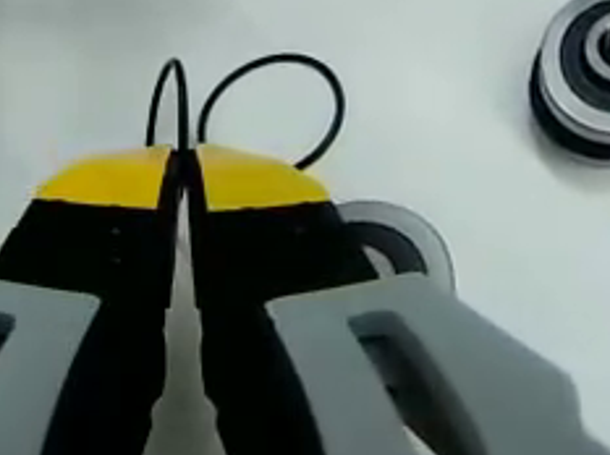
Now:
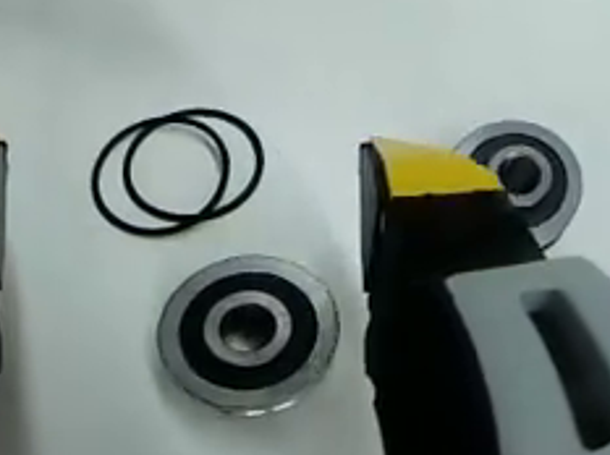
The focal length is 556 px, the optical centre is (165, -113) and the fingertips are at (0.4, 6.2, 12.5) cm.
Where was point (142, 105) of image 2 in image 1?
[207, 69]
